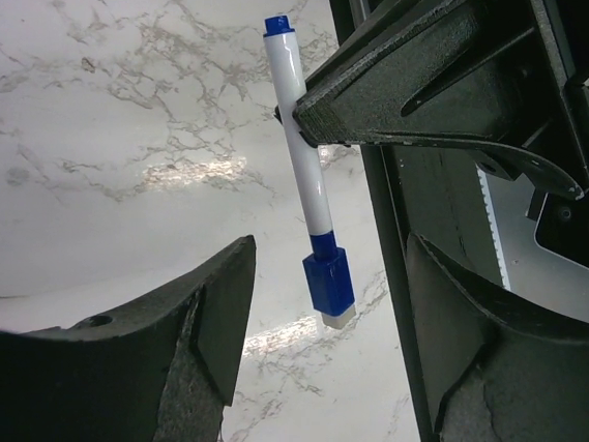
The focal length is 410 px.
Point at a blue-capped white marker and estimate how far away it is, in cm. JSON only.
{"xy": [326, 266], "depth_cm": 14.4}
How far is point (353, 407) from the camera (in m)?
0.365
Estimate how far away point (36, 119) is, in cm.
28.5
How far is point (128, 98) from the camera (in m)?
0.316
